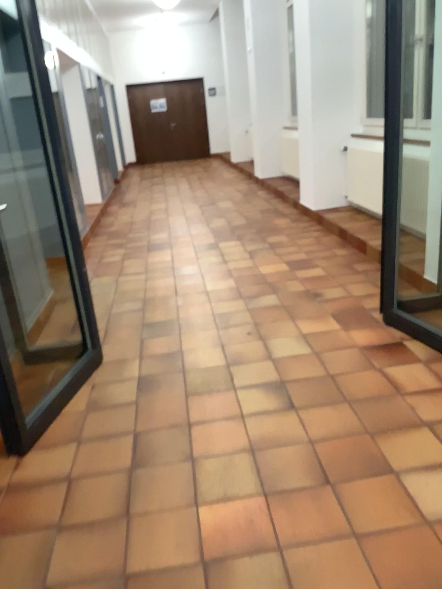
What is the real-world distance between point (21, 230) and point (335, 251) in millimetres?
2766

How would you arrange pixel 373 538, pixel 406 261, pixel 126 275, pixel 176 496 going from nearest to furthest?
pixel 373 538
pixel 176 496
pixel 406 261
pixel 126 275

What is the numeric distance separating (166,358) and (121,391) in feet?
1.33

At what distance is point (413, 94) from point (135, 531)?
161 inches

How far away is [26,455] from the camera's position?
222 cm

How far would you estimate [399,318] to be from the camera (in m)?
3.06

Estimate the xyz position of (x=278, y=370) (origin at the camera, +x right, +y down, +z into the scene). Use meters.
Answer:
(0.31, 0.40, 2.73)

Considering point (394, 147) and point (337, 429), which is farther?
point (394, 147)

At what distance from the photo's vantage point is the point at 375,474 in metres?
1.91

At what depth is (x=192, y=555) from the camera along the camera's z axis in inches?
64.4

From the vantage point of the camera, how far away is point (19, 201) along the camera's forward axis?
2.94m

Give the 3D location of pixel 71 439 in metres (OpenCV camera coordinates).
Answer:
(-0.67, 0.65, 2.30)

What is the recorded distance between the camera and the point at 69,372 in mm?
2719

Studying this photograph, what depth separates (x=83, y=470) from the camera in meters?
2.09

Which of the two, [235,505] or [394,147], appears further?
[394,147]

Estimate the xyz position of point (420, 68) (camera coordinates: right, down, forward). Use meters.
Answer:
(1.65, -1.86, 4.21)

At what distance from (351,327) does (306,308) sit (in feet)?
1.42

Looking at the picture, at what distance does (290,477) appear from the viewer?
195 cm

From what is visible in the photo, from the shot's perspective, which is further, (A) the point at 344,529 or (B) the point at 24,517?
(B) the point at 24,517

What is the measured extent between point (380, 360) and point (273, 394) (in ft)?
2.11

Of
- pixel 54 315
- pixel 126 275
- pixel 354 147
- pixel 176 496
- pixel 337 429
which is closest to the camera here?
pixel 176 496

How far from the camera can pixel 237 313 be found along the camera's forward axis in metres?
3.52

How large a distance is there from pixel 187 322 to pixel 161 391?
2.89 ft
